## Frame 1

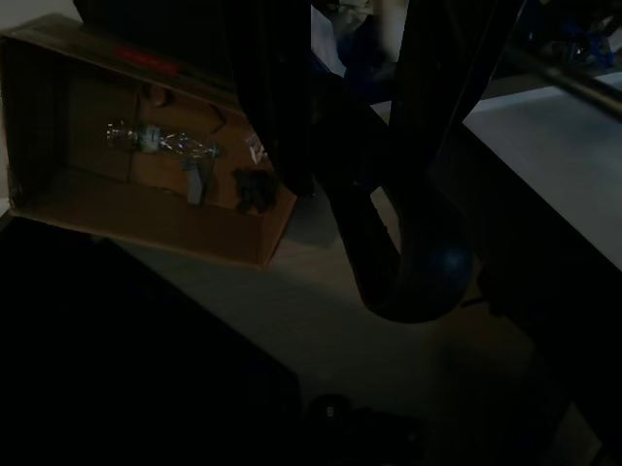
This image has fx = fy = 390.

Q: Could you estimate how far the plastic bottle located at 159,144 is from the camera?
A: Roughly 684mm
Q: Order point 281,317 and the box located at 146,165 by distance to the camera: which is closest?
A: The box located at 146,165
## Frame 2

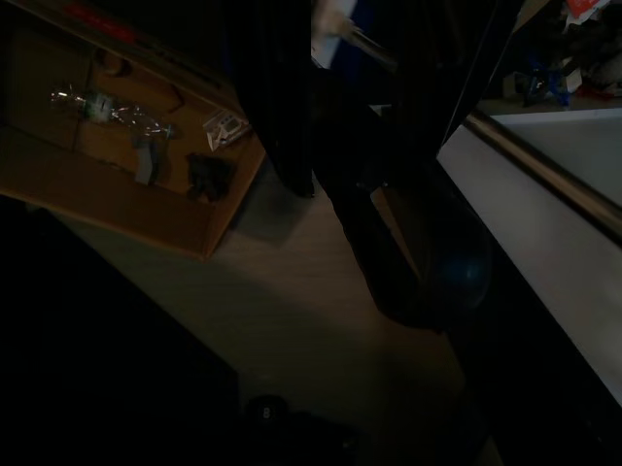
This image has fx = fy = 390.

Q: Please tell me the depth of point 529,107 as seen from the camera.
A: Roughly 696mm
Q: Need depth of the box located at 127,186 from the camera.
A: Roughly 695mm
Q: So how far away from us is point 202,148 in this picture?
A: Roughly 704mm
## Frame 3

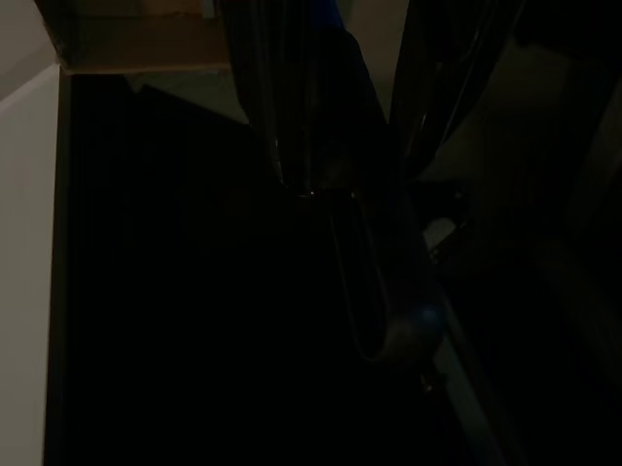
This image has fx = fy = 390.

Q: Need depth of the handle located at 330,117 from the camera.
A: Roughly 92mm
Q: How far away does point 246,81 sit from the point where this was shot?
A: Roughly 74mm
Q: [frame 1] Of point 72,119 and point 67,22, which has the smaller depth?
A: Point 67,22
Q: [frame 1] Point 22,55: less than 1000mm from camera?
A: Yes
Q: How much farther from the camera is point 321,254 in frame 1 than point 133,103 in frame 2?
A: 247mm
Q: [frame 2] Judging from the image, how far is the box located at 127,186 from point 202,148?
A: Roughly 151mm
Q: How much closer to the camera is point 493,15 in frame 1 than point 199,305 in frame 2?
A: 885mm
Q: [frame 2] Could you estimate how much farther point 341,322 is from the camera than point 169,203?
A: Roughly 294mm
